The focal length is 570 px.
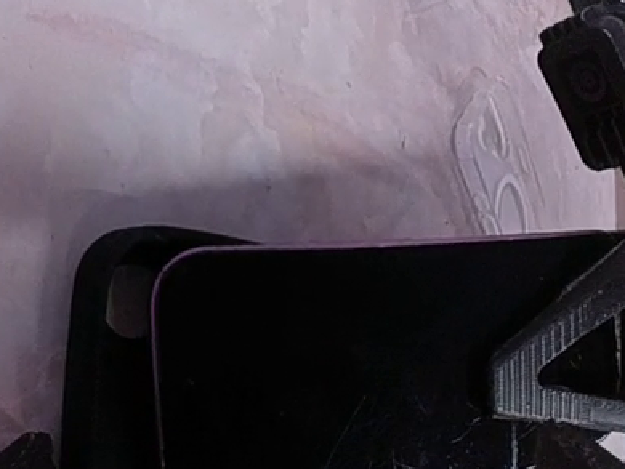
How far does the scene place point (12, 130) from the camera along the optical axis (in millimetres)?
100

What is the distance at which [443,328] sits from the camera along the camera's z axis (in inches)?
5.44

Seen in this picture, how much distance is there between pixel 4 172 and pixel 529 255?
133 millimetres

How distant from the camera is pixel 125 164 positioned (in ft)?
0.396

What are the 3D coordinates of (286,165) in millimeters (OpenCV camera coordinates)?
(-8, -20, 163)

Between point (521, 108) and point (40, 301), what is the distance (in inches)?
12.72

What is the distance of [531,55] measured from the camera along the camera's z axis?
0.386m

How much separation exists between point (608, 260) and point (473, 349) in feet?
0.179

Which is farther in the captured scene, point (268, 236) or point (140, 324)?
point (268, 236)

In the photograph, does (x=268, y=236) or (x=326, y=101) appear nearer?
(x=268, y=236)

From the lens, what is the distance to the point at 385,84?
212 millimetres

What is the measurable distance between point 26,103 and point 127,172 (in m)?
0.028

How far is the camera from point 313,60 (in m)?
0.177

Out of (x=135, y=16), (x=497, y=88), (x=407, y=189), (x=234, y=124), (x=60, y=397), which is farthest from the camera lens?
(x=497, y=88)

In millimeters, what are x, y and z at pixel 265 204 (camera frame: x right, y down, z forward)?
(-13, -8, 154)

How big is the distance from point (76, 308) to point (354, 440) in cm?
6.9

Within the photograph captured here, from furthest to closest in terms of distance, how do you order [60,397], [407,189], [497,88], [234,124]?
1. [497,88]
2. [407,189]
3. [234,124]
4. [60,397]

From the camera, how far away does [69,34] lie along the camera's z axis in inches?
4.36

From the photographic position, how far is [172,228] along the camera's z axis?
0.125 metres

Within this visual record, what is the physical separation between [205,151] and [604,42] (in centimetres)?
12.8

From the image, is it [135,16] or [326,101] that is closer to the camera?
[135,16]

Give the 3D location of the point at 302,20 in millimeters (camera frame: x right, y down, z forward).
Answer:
(-3, -69, 174)

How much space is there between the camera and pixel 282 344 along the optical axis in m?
0.121
